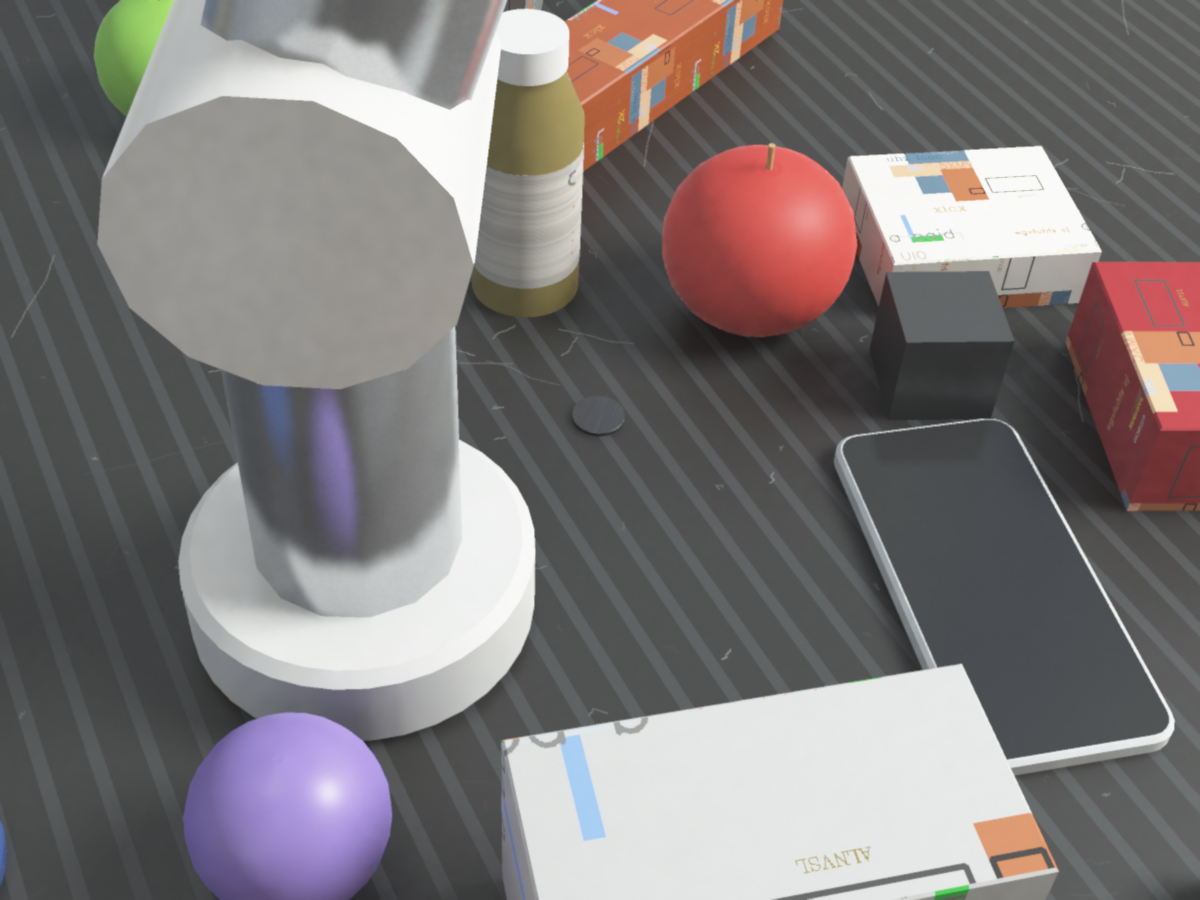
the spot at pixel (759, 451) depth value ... 58.9 cm.
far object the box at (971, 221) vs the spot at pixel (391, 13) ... The box at (971, 221).
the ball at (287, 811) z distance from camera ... 41.6 cm.
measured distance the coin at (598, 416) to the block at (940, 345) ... 12.8 cm.
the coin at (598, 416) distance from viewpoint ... 59.6 cm.
